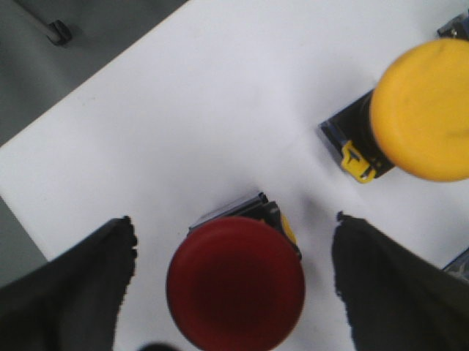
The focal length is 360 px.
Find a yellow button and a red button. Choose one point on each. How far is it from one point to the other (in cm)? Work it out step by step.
Yellow button: pixel (419, 109), depth: about 9.5 cm
Red button: pixel (235, 283), depth: about 9.6 cm
Offset across the image: about 6.7 cm
Depth offset = 9.6 - 9.5 = 0.1 cm
Distance = sqrt(offset across the image^2 + depth offset^2) = sqrt(6.7^2 + 0.1^2) = 6.7 cm
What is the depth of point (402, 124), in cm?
9.6
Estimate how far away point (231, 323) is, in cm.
9.6
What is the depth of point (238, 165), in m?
0.172
